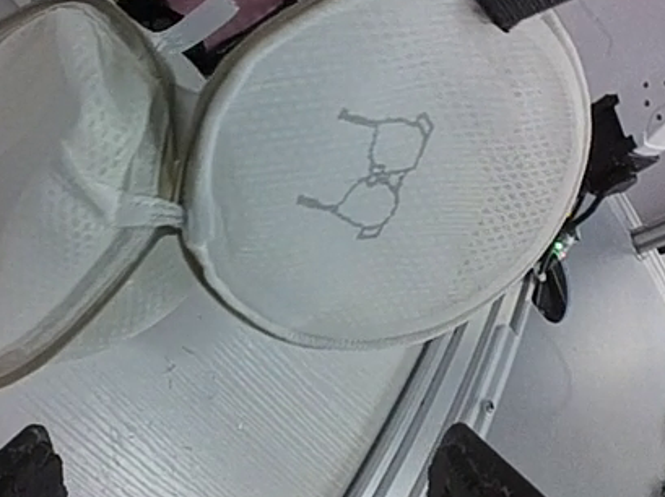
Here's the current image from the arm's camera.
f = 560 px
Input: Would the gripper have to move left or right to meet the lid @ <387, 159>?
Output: right
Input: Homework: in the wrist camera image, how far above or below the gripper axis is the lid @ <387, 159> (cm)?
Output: up by 1.1
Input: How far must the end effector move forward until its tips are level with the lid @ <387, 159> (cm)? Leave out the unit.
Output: 11.3
